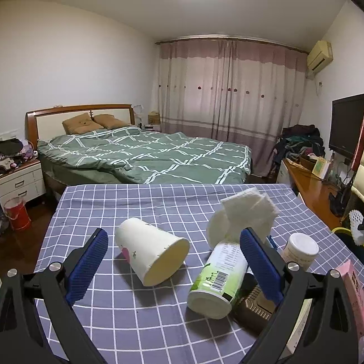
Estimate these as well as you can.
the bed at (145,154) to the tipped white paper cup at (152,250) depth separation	46.8in.
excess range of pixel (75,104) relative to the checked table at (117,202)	59.4in.
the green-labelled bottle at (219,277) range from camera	6.2in.
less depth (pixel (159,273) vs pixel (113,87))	Pixel (159,273).
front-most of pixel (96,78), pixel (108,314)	Pixel (108,314).
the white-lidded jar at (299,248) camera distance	6.1in.
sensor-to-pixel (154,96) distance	130.2in.
